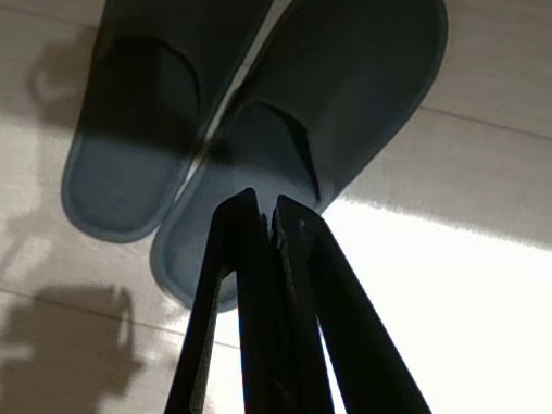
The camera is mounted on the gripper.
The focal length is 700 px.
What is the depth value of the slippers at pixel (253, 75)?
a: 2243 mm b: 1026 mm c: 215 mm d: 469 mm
d
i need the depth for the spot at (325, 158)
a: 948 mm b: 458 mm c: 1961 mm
b
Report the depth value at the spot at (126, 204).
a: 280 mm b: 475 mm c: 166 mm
b
